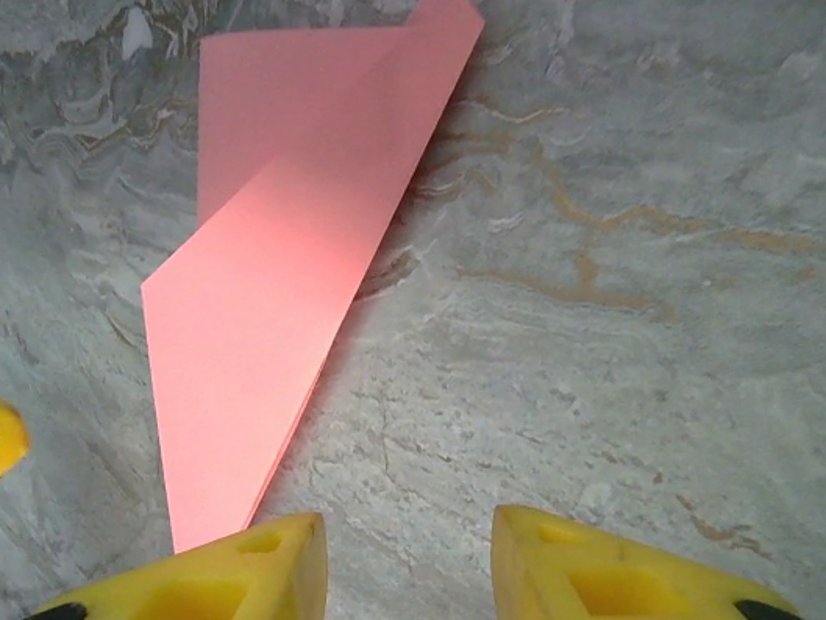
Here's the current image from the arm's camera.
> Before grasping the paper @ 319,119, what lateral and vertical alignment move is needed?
Left by 2.3 cm, up by 4.9 cm.
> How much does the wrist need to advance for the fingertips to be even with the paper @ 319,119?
Approx. 9.7 cm.
